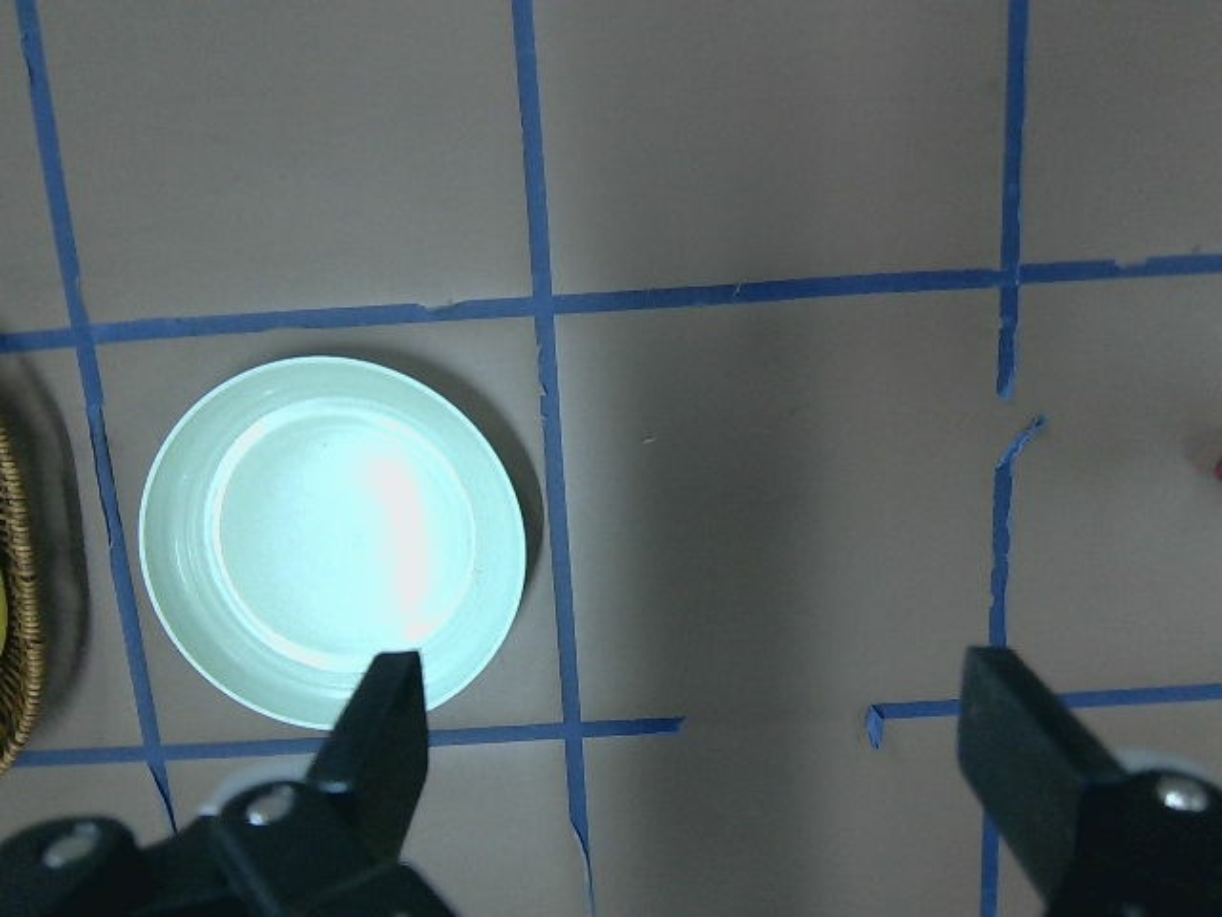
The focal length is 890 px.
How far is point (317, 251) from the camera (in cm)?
45.1
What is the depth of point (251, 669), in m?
0.483
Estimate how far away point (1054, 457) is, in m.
0.476
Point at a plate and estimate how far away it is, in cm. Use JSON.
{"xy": [333, 516], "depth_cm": 47.5}
